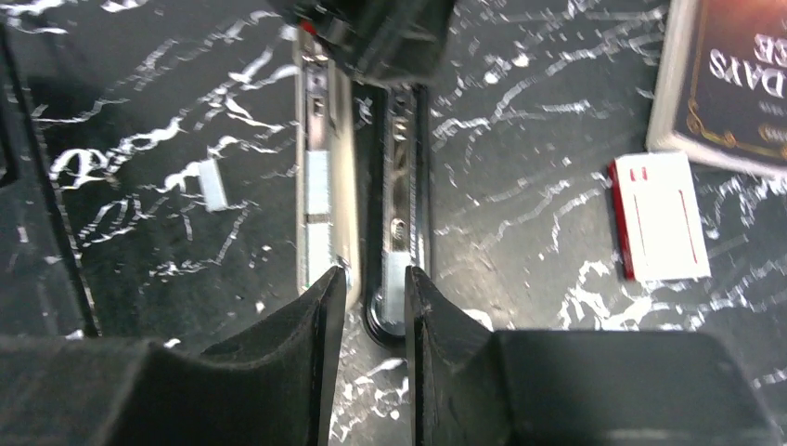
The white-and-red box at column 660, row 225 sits 22 cm from the camera.
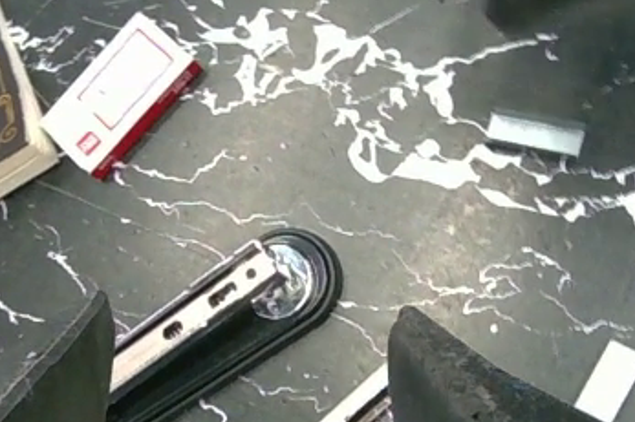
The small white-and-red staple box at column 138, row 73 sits 35 cm from the camera.
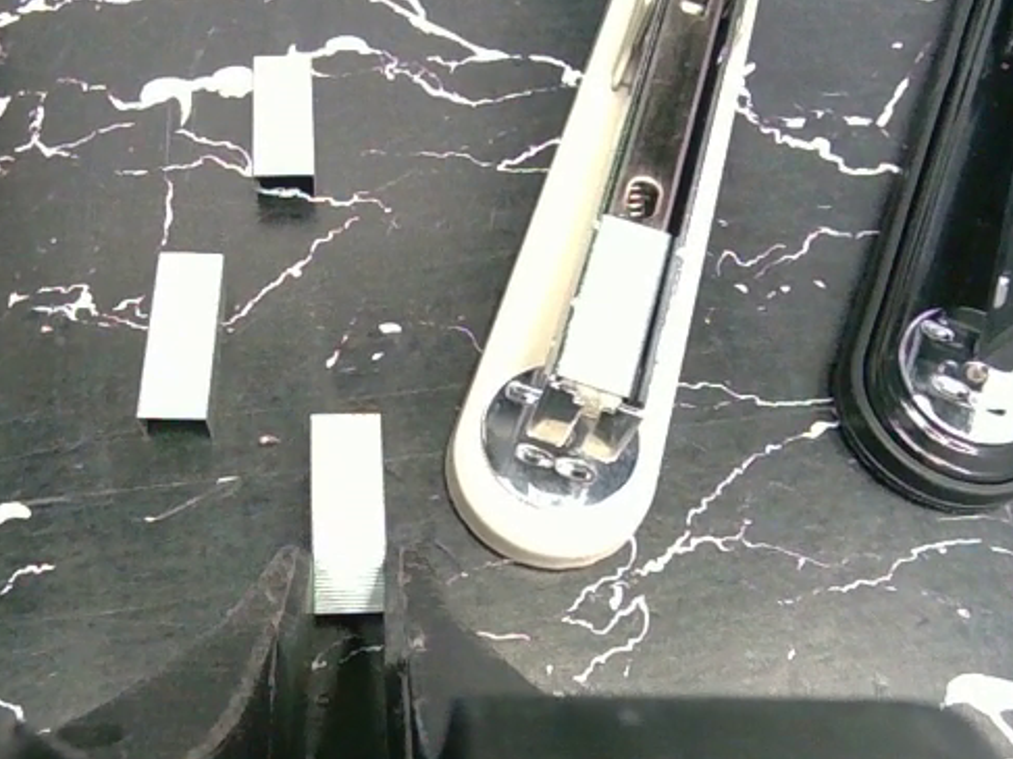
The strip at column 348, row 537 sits 16 cm from the camera.
